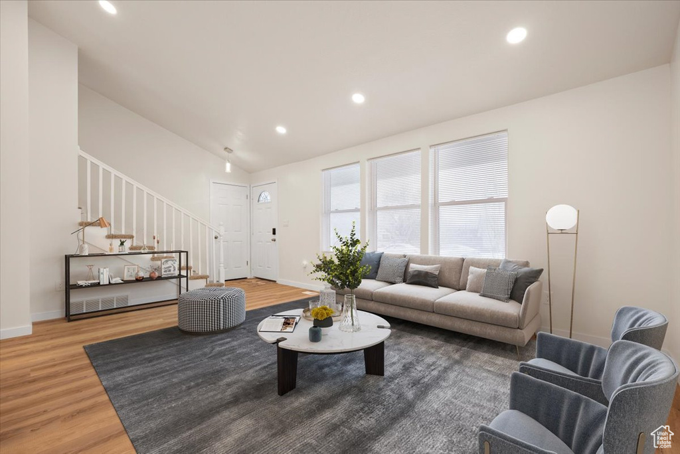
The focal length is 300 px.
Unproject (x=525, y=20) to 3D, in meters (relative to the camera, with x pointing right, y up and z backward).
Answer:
(1.56, 1.74, -2.49)

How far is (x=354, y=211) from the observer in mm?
5383

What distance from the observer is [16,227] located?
3.31 m

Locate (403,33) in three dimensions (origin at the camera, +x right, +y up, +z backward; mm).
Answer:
(609, 1859, -2842)

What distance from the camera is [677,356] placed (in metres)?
2.39

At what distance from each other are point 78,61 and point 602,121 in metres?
6.83

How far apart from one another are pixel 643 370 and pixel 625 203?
105 inches

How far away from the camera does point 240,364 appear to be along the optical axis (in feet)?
8.58

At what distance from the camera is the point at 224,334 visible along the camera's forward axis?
3387 millimetres

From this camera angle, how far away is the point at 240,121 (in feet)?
16.9

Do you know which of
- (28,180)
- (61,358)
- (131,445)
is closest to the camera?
(131,445)

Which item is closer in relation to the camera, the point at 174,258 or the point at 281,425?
the point at 281,425

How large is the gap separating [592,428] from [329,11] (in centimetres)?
343

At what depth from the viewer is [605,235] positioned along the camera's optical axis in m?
3.01

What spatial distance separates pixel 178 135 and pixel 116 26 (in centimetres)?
273

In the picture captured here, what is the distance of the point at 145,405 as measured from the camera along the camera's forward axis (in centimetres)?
200

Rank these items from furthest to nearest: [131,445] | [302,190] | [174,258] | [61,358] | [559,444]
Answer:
1. [302,190]
2. [174,258]
3. [61,358]
4. [131,445]
5. [559,444]

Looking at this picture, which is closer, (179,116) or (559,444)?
(559,444)

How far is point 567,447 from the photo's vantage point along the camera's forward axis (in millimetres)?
1160

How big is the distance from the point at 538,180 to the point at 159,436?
4.13m

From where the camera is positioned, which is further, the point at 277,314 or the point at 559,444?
the point at 277,314

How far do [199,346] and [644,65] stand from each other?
5096 mm

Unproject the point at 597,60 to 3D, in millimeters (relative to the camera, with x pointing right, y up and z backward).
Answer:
(2416, 1562, -2777)
